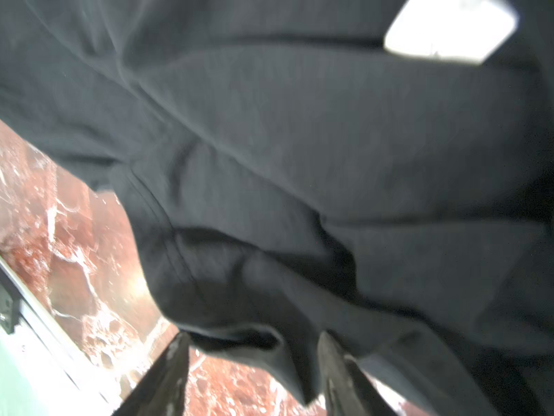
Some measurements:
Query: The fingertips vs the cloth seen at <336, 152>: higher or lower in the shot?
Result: Lower
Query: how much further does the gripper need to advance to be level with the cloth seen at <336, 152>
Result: 1.2 in
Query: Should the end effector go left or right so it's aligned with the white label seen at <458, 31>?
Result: Right
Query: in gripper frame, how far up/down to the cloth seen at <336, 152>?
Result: 2.5 in up
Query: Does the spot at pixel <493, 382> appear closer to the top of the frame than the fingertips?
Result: No
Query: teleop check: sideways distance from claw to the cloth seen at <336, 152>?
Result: 1.4 in to the right
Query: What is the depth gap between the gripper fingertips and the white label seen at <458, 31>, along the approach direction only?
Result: 1.2 in
